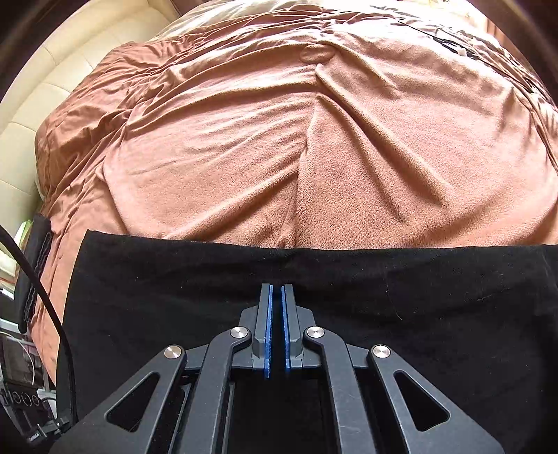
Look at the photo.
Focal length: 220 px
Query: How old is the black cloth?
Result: Can't tell from the photo.
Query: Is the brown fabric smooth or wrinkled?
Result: The brown fabric is wrinkled.
Query: Pixel (188, 112) and pixel (190, 249): which one is nearer to the camera?
Result: Pretty sure it's pixel (190, 249).
Query: How far is the rumpled brown fleece bedspread @ (314, 146) from me, looking through this camera?
Result: 17.2 cm.
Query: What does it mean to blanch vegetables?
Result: Boil briefly, then chill in ice water.
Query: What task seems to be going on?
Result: Possibly handling or folding the black cloth.
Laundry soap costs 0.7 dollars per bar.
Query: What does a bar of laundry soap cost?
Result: 0.7 dollars.
Query: Determine whether pixel (244, 356) or pixel (343, 292) is closer to the camera.
Result: Pixel (244, 356), it seems.
